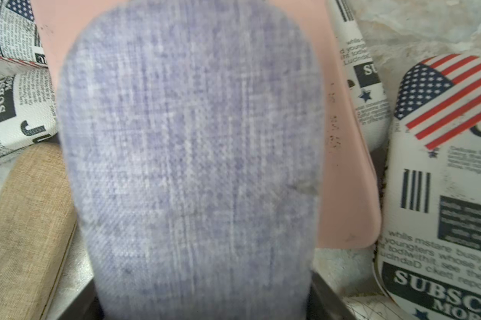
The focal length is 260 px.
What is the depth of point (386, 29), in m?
0.234
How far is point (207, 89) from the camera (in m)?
0.052
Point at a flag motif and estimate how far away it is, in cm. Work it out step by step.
Pixel: (454, 88)
Opposite edges: (429, 58), (470, 127)
Size in pixels = sqrt((470 - 429)^2 + (127 - 58)^2) = 80 px
Actual size: about 5.0 cm
Depth = focal length * actual size / size in pixels = 260 * 5.0 / 80 = 16.2 cm
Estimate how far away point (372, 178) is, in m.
0.158
